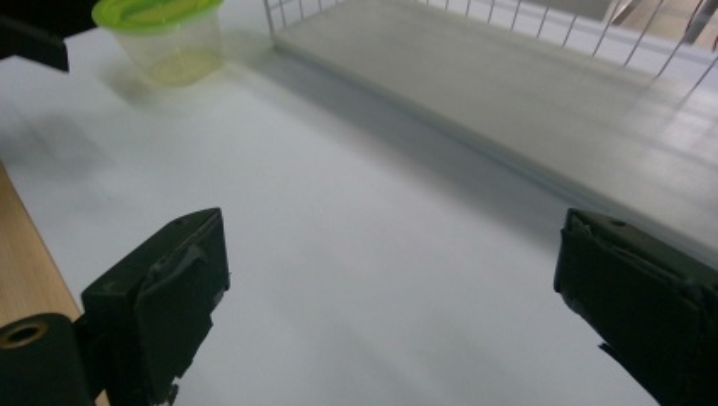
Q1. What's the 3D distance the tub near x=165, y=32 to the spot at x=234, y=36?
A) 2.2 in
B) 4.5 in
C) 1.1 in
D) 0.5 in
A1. B)

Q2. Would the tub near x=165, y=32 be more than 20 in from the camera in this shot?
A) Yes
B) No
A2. B)

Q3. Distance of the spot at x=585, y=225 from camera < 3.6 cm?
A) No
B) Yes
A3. A)

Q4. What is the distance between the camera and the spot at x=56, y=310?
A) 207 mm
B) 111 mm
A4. A)

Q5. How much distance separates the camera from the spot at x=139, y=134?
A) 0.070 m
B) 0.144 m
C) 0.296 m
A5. C)

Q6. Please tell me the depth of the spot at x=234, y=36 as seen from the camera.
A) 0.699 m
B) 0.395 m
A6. B)

